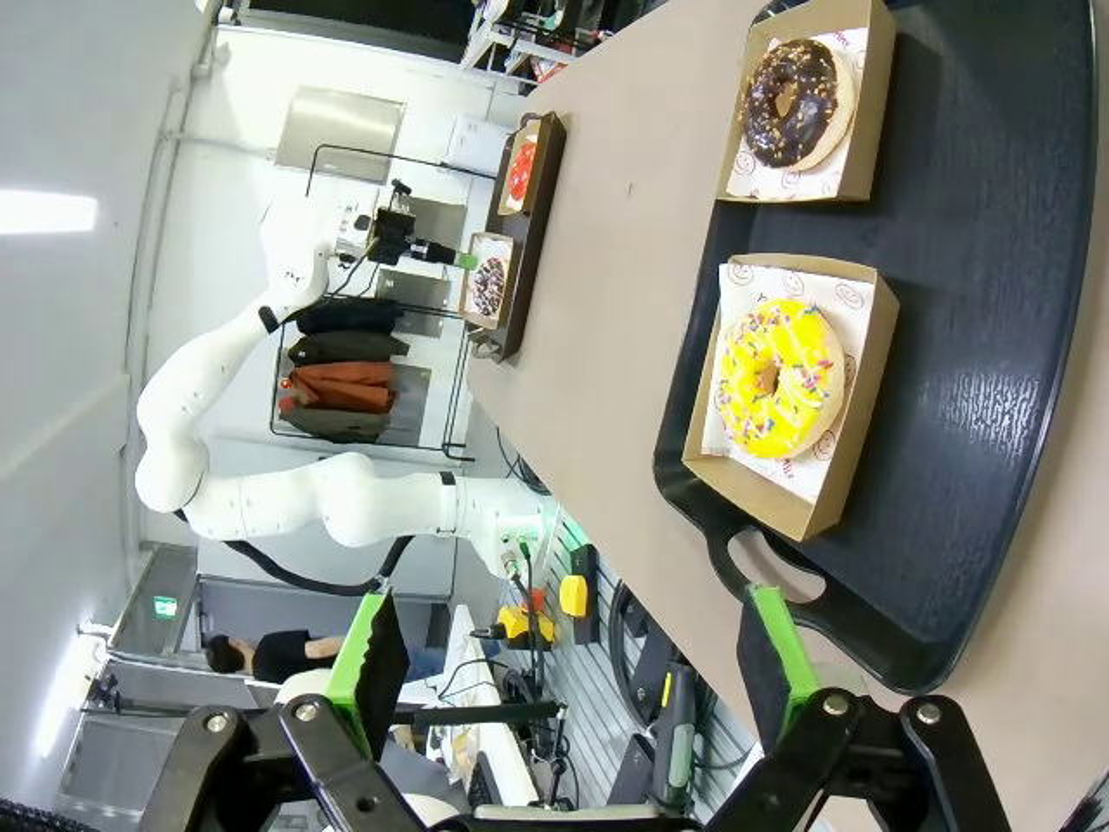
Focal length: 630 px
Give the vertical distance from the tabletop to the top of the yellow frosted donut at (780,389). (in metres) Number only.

0.045

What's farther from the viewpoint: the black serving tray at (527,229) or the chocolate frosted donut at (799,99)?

black serving tray

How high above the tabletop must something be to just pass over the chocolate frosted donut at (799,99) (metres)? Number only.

0.042

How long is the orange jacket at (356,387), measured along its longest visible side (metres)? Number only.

0.650

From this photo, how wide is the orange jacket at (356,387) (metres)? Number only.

0.306

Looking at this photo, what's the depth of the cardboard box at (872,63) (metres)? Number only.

0.283

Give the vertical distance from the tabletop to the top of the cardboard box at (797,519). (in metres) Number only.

0.035

